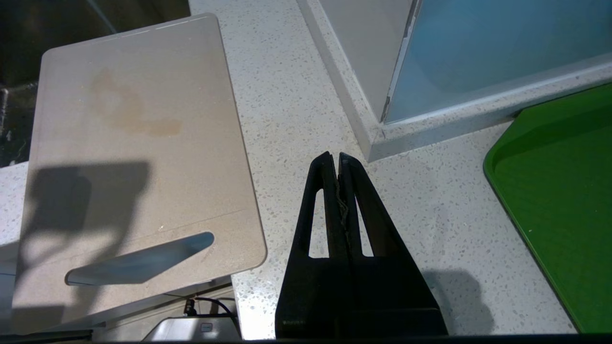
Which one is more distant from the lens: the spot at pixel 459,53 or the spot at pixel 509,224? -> spot at pixel 509,224
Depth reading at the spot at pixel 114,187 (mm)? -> 374
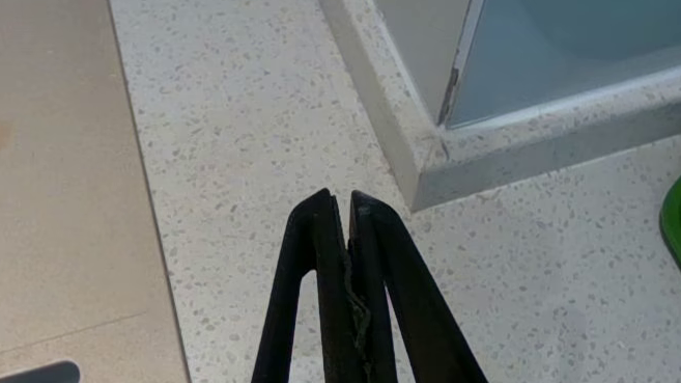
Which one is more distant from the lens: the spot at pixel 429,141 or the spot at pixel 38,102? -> spot at pixel 38,102
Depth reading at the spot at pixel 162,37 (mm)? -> 432
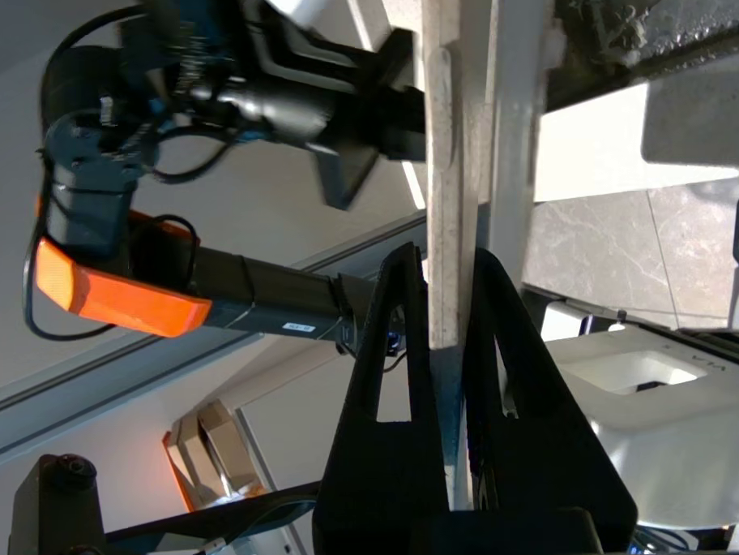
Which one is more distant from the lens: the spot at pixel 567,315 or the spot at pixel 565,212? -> spot at pixel 565,212
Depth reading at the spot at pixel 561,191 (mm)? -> 630
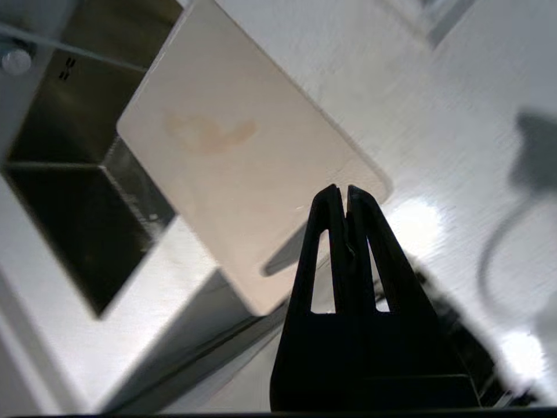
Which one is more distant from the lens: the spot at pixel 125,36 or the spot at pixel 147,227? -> spot at pixel 147,227
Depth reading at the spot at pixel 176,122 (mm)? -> 576
